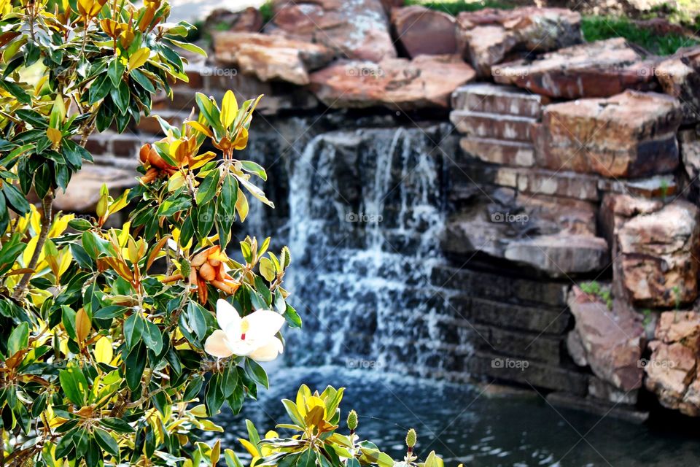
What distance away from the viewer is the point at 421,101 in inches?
320

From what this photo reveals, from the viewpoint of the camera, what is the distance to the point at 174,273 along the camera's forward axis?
2.29 m

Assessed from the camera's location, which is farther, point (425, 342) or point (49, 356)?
point (425, 342)

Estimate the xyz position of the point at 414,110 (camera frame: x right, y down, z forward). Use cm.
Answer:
(66, -126, 839)

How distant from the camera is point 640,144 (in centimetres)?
688

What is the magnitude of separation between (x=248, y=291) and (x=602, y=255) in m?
5.44

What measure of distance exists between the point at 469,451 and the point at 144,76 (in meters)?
4.56

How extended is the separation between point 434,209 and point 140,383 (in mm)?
6098

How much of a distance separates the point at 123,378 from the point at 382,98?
20.7ft

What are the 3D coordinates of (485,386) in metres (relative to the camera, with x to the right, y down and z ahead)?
(1.20, 1.35, 7.26)

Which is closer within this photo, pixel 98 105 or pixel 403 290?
pixel 98 105

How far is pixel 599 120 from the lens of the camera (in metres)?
7.00

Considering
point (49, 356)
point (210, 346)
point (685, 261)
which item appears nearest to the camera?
point (210, 346)

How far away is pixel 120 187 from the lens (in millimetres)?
7742

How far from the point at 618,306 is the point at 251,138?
417cm

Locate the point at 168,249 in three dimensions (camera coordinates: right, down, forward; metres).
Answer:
(-0.50, 0.04, 2.25)

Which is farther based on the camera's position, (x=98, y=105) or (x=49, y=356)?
(x=49, y=356)

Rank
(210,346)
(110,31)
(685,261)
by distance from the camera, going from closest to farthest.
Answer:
1. (210,346)
2. (110,31)
3. (685,261)

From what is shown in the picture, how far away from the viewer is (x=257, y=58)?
8.51 m

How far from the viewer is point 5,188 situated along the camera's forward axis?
222 cm

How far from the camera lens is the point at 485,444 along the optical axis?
621 cm

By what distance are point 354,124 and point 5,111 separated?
249 inches

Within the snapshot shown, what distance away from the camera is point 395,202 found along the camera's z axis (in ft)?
26.8
